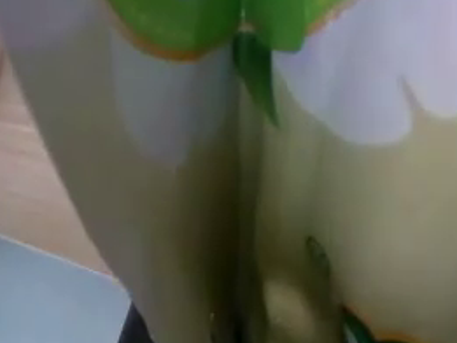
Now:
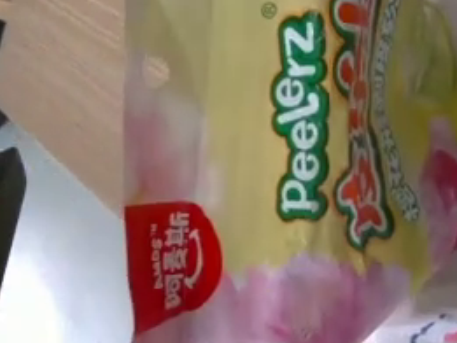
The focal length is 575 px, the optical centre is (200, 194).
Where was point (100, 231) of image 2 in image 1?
out of view
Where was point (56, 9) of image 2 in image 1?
[20, 144]
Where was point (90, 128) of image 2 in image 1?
[56, 211]
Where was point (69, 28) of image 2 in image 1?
[32, 153]
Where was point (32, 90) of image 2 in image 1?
[6, 204]
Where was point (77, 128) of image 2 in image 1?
[47, 215]
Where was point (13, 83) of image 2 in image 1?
out of view
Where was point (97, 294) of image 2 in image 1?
out of view
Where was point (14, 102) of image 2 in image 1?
out of view
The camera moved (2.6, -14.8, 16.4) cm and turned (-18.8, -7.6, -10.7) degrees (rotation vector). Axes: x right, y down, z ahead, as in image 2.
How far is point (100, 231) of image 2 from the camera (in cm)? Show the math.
In image 1: out of view, so can't triangulate
Estimated depth ≈ 148.9 cm
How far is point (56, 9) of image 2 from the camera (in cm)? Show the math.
In image 1: (20, 144)
Lens distortion: small
Corrected for the turn = (20, 144) rotated by (18.8, 7.6, 10.7) degrees = (120, -82)
Shift in y = -82 − 9 = -91 px
Pixels from centre = -82 − 194 = -276 px
Depth = (focal length × move down − pixels from centre × move ahead) ÷ shift = (575 × (-14.8) − (-276) × 16.4) ÷ (-91) = (-8510 − (-4526.4)) ÷ (-91) = -3983.6 ÷ (-91) = 43.8 cm
